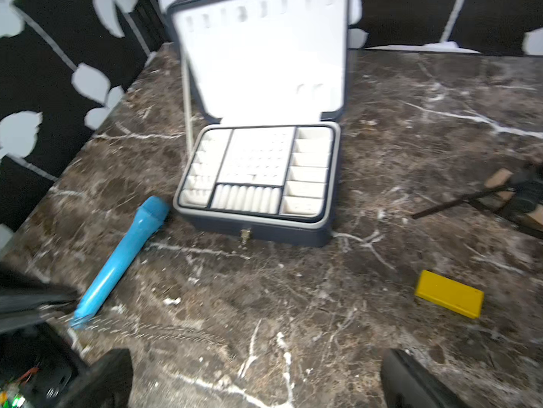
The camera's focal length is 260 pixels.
Q: tool tip to the yellow block, distance please
In m, please. Digits only.
A: 0.305
Q: Is the blue microphone leftward or rightward of the gripper?
A: left
Q: How much does the wrist need to advance for the fingertips to be even with the blue microphone in m? Digits only.
A: 0.292
